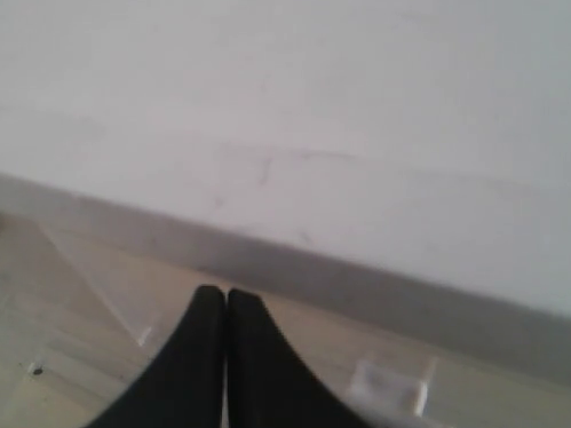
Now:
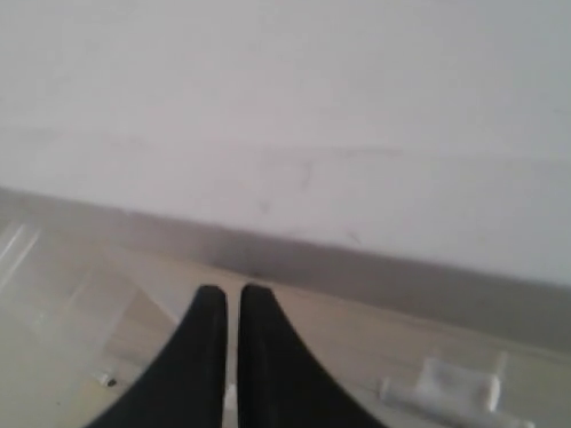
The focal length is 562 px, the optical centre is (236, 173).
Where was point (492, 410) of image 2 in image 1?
[418, 414]
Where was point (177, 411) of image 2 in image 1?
on the gripper
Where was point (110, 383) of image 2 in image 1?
[36, 372]
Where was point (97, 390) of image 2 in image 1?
[25, 378]
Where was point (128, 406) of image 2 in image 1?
on the gripper
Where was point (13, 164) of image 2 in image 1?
out of view
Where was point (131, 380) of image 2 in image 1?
[57, 371]
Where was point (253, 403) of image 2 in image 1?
on the gripper
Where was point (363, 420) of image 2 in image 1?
on the gripper
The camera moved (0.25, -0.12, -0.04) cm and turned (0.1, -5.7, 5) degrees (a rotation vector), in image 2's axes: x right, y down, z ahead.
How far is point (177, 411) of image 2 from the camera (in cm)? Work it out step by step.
Match in image 1: it moves with the camera, so can't triangulate
Estimated depth: about 7.1 cm
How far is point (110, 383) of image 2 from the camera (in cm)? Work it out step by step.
Match in image 1: (36, 372)
Lens distortion: small
Corrected for the turn = (36, 372) rotated by (-0.1, 5.7, -5) degrees = (114, 381)
Disparity in x = 114 - 110 = 4 px, too small to triangulate
Estimated depth: about 38.9 cm
